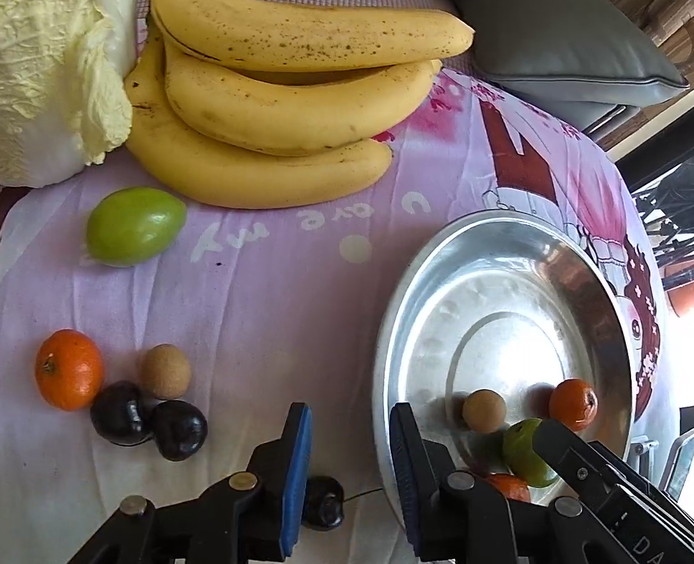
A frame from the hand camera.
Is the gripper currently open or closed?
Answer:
It is open.
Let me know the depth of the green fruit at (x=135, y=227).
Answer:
14.7 cm.
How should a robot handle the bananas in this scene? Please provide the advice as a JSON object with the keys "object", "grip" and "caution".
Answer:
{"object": "bananas", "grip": "gentle and firm enough to support the whole bunch", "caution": "avoid squeezing, as the fruit bruises easily"}
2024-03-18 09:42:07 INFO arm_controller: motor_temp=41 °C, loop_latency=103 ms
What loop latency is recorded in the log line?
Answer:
The recorded loop latency is 103 ms.
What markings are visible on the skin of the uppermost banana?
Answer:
The skin of the uppermost banana is marked with small dark specks.
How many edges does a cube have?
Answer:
Twelve edges.
